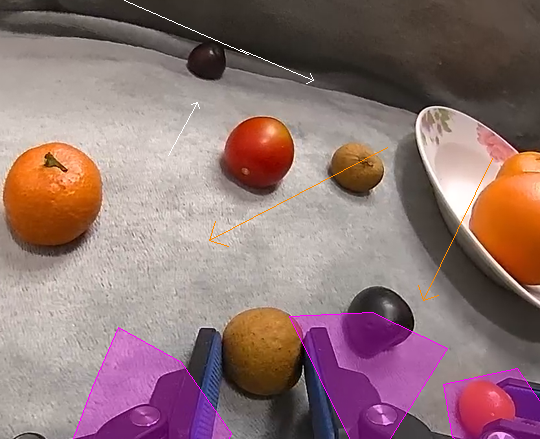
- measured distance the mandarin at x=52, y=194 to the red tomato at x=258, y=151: 89 mm.
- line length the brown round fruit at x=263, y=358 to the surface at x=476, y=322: 133 mm.
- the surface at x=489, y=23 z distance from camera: 251 mm.
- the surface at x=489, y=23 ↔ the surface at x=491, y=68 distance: 53 mm.
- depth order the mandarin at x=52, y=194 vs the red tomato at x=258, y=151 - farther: The red tomato.
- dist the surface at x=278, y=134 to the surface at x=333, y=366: 110 mm.
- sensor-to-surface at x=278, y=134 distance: 177 mm.
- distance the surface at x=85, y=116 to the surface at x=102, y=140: 19 mm.
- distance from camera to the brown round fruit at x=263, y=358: 114 mm.
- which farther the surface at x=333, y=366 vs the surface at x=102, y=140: The surface at x=102, y=140.
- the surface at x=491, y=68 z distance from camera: 294 mm.
